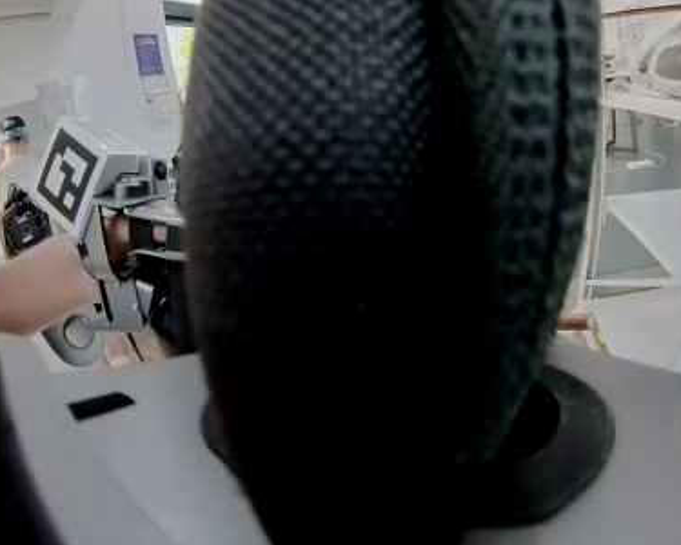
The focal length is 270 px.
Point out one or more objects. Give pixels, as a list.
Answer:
- padded mesh shoulder strap [393,138]

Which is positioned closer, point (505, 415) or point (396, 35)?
point (396, 35)

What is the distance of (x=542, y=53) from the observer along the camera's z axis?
0.031 meters

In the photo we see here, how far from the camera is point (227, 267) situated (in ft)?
0.189

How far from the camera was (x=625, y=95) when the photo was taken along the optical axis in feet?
1.151

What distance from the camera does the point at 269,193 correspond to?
51mm

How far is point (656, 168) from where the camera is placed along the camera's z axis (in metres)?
1.138

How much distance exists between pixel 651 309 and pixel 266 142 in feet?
4.678

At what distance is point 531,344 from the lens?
0.054m

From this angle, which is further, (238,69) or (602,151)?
(602,151)

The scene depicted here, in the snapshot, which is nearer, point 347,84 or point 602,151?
point 347,84

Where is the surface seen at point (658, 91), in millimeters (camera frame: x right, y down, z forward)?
(662, -340, 241)

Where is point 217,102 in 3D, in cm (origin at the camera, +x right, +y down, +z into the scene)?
(-2.7, -3.2, 4.8)

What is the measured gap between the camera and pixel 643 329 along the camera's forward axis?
683mm

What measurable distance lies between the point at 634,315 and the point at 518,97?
52.87 inches

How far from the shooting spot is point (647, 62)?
0.238 metres

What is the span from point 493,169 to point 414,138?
0.017 meters

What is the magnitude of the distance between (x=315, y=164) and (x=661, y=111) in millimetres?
696
